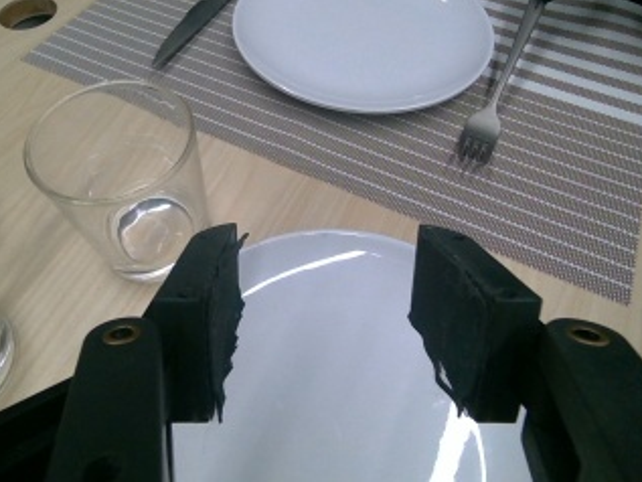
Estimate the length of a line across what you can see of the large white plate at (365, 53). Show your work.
Actual span ≈ 18.4 cm
Opposite edges: (242, 54), (491, 54)
Span in the image = 491 - 242 = 249 px
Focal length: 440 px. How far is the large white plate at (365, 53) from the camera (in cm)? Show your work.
Distance from the camera = focal length · actual span / span in the image = 440 · 18.4 / 249 = 32.5 cm
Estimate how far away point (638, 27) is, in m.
0.370
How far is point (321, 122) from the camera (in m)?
0.312
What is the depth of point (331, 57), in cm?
34.0
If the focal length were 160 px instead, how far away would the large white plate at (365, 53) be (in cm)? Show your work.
Distance from the camera = focal length · actual span / span in the image = 160 · 18.4 / 249 = 11.8 cm
